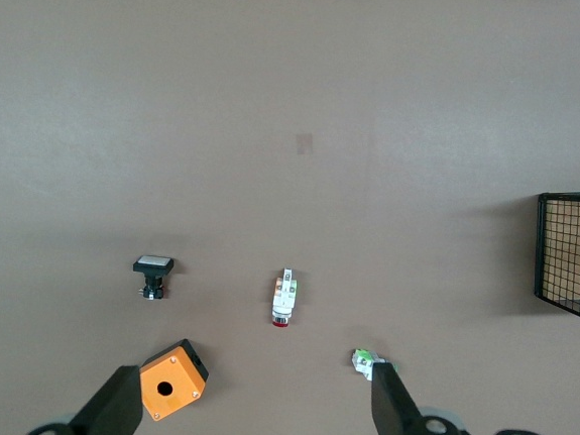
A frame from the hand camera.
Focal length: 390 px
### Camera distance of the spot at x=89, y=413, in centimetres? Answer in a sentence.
That's 11.4cm.

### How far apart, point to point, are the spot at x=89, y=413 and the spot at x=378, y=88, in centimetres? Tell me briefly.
About 54.5cm.

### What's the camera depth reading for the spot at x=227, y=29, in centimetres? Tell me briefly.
55.4cm.

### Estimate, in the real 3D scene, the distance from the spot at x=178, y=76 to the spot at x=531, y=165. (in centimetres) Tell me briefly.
Best guess: 52.9cm.

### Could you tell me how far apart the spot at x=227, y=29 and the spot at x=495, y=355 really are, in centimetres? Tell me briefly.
roughly 63.1cm

